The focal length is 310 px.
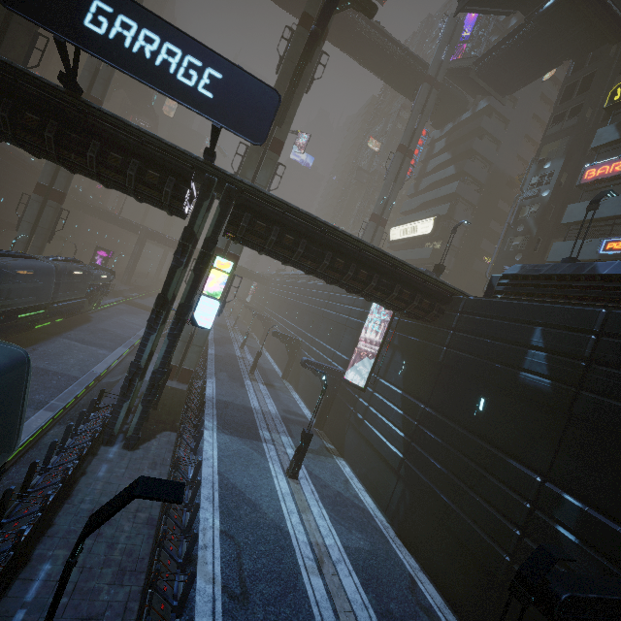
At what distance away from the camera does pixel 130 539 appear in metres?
9.27

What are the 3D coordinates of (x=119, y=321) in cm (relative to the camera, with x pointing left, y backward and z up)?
(2284, -3719, -134)

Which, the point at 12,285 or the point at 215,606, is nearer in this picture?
the point at 215,606

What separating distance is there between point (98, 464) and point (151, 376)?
11.7 feet

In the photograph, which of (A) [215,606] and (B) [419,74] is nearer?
(A) [215,606]

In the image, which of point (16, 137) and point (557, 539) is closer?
point (557, 539)

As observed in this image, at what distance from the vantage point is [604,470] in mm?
9039

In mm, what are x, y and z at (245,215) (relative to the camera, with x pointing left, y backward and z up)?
(2750, -13039, 3973)

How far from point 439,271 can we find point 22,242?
1396 inches

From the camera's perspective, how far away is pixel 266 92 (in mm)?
10609

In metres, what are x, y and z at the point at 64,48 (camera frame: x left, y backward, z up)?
(7.10, -8.97, 7.58)

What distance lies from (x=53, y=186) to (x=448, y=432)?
36.2 m

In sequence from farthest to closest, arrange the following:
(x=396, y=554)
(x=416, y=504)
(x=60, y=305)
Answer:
(x=60, y=305) → (x=416, y=504) → (x=396, y=554)

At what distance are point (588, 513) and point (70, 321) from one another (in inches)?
1503

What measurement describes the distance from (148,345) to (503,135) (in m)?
48.7

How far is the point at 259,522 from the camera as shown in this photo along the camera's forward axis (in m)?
12.0

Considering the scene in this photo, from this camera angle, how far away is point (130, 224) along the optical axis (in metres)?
59.7

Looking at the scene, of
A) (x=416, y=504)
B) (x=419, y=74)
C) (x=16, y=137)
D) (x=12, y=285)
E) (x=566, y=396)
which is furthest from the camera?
(x=419, y=74)

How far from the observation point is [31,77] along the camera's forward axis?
10.1 m

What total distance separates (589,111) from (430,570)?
36551 millimetres

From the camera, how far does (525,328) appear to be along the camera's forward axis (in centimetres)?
1247

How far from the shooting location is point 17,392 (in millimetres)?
7688

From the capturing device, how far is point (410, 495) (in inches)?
585
